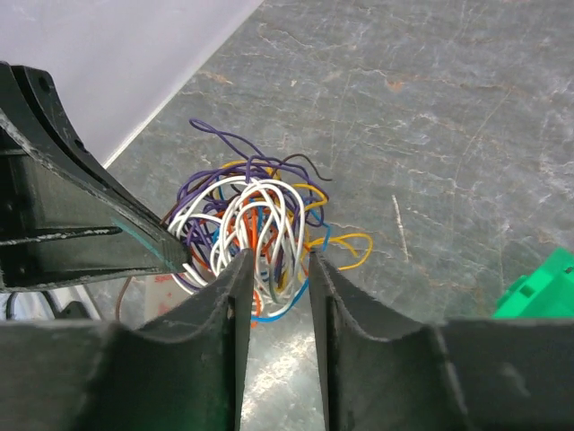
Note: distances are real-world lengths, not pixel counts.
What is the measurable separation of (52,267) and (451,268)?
300 mm

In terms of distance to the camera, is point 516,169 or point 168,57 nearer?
point 516,169

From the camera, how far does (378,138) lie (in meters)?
0.379

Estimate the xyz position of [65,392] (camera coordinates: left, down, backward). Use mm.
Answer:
(19, 15, -30)

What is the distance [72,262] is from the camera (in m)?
0.167

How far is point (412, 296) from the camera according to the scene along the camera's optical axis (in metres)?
0.316

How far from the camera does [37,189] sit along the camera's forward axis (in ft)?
0.516

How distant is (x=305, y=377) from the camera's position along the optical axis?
12.77 inches

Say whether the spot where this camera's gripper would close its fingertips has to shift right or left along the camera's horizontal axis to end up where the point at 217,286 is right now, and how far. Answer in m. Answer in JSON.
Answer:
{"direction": "left", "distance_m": 0.018}

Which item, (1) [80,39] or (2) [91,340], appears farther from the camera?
(1) [80,39]

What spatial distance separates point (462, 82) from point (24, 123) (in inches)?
15.14

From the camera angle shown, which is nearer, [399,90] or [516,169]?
[516,169]

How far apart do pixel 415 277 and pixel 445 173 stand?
0.352ft

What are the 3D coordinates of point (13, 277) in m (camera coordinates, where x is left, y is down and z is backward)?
(0.122, 0.028, -0.156)

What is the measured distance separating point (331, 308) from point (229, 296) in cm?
2.8

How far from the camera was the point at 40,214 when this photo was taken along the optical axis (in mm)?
160

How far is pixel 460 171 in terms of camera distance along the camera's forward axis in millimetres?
338

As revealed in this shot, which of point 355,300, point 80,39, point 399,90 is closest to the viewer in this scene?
point 355,300

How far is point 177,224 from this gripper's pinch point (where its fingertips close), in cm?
6.0

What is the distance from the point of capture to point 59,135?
0.163m

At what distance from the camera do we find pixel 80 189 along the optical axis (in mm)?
159

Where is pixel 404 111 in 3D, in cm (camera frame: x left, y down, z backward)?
(-13.0, -11.3, -37.9)

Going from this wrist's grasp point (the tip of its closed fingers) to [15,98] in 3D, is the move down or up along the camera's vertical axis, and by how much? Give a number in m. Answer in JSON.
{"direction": "up", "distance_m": 0.068}

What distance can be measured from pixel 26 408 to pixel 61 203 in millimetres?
155

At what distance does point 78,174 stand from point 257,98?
335mm

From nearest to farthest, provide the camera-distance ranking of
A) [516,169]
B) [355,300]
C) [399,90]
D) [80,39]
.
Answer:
[355,300], [516,169], [399,90], [80,39]

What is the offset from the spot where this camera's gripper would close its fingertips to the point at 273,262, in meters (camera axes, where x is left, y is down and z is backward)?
(0.003, 0.003, -0.011)
